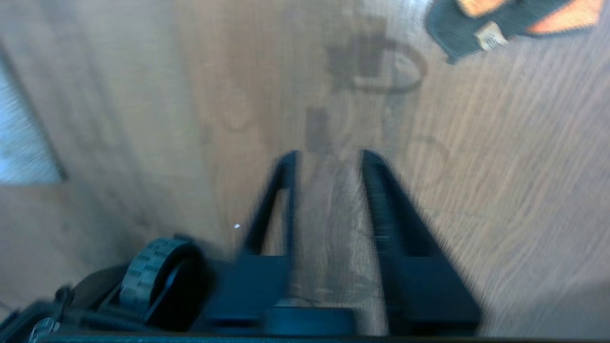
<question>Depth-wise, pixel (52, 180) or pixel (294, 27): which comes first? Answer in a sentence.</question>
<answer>Between pixel (52, 180) and pixel (294, 27), the one that comes first in depth is pixel (294, 27).</answer>
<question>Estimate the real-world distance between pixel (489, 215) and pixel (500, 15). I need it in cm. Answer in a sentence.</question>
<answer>Taking depth into account, pixel (489, 215) and pixel (500, 15) are 23 cm apart.</answer>
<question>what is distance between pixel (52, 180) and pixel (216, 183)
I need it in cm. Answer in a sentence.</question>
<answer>The actual distance between pixel (52, 180) and pixel (216, 183) is close to 31 cm.</answer>
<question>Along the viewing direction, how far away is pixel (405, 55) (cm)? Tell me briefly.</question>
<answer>The scene depth at pixel (405, 55) is 30 cm.</answer>
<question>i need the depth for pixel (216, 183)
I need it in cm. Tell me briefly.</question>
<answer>Looking through the camera, pixel (216, 183) is about 45 cm away.</answer>
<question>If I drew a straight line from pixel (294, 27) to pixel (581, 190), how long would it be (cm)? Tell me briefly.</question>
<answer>From pixel (294, 27) to pixel (581, 190) it is 36 cm.</answer>
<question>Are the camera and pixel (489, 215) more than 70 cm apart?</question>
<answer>no</answer>
